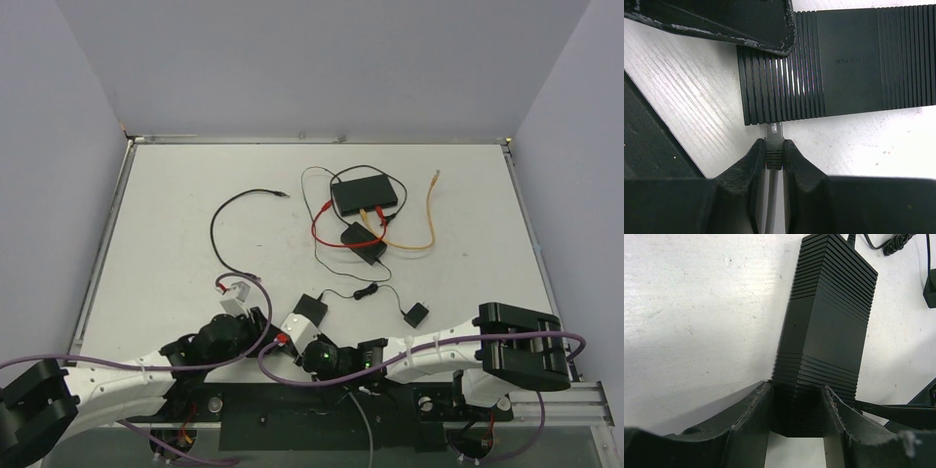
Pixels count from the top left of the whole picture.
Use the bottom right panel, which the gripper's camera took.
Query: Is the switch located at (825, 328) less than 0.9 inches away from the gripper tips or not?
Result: no
